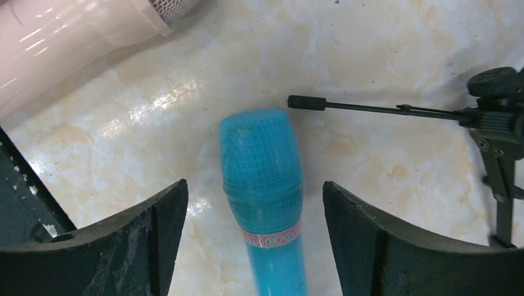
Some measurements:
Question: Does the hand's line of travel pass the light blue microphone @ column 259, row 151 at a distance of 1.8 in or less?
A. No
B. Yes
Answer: B

